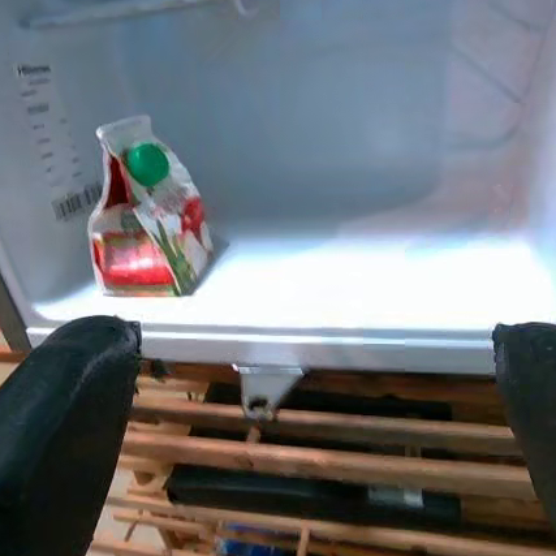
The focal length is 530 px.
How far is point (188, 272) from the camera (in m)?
0.377
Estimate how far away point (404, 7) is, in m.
0.393
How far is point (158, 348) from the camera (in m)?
0.354
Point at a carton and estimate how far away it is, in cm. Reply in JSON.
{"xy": [143, 214], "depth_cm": 34.9}
